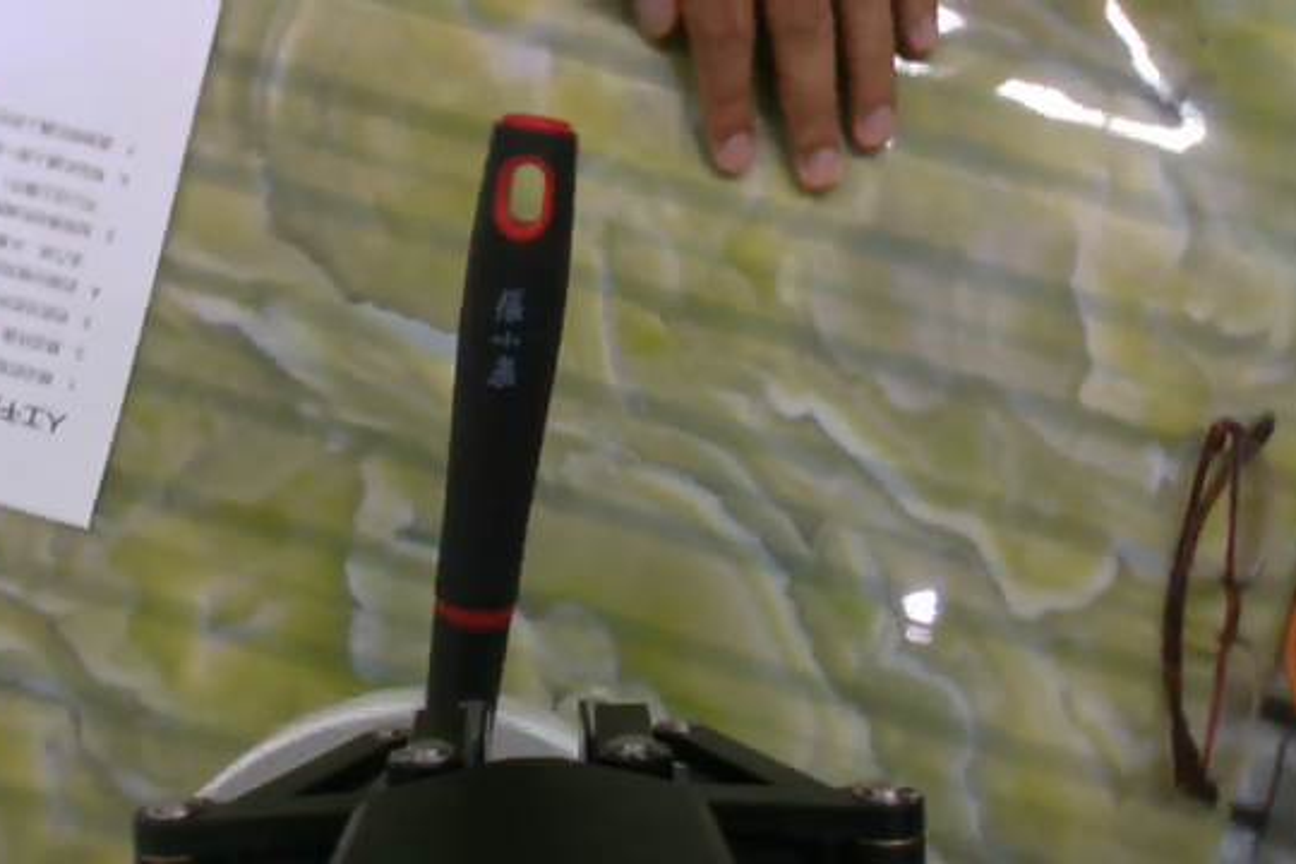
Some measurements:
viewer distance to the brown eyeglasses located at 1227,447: 15.6 inches.
